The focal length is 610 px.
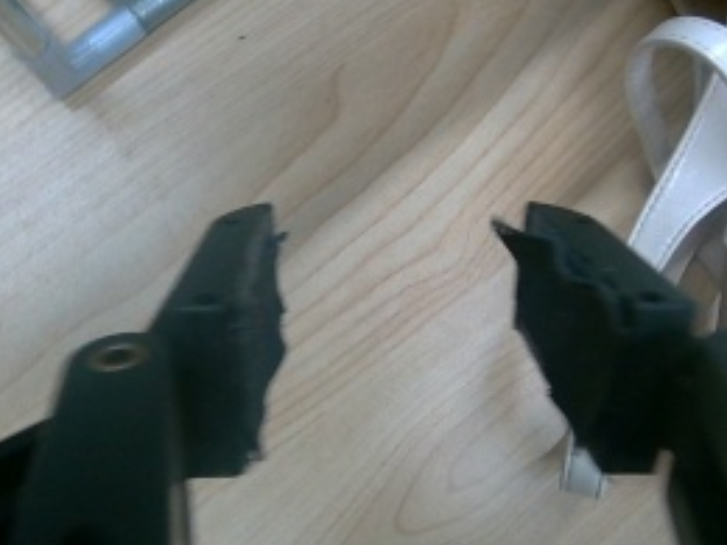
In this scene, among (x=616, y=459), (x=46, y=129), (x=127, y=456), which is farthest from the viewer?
(x=46, y=129)

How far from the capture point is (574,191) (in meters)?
0.205

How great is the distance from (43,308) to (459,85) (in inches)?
6.02

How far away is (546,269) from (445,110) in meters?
0.118

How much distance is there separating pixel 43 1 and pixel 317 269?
12.4cm

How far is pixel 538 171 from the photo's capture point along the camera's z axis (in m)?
0.204

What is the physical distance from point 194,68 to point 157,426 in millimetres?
160

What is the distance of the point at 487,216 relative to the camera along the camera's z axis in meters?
0.202

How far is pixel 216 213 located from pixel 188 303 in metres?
0.117

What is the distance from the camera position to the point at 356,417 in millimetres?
194

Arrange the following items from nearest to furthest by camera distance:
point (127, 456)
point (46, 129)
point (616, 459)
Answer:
1. point (127, 456)
2. point (616, 459)
3. point (46, 129)

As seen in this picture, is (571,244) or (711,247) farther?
(711,247)

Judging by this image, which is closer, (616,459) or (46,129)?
(616,459)

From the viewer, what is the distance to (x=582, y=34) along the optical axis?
20.9 centimetres

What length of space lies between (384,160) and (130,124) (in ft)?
0.272

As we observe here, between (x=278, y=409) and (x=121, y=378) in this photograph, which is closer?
(x=121, y=378)

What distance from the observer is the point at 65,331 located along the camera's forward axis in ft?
0.619

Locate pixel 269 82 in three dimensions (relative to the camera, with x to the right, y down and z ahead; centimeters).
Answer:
(-3.1, -6.3, 19.9)

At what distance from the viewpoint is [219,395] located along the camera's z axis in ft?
0.268

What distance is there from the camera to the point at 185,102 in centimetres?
19.6

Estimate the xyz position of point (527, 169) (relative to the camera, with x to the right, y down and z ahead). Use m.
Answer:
(0.055, -0.035, 0.204)

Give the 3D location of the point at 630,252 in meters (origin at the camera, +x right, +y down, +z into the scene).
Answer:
(0.041, -0.003, 0.093)

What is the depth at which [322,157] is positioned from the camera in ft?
0.652
